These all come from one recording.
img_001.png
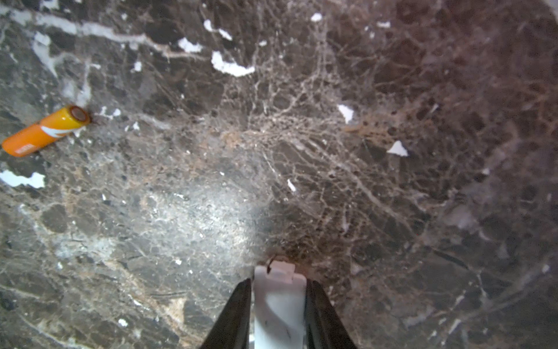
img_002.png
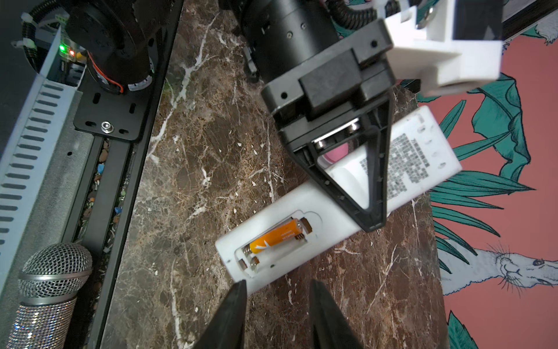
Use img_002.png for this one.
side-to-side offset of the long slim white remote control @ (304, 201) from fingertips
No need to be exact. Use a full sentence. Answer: The left/right gap between the gripper fingers and the long slim white remote control @ (304, 201) measures 22 mm right.
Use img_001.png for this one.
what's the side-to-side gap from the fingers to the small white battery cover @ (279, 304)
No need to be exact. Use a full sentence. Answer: The side offset from the fingertips to the small white battery cover @ (279, 304) works out to 2 mm right.
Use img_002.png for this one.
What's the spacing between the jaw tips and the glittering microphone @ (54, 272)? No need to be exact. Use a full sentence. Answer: The separation between the fingertips and the glittering microphone @ (54, 272) measures 229 mm.
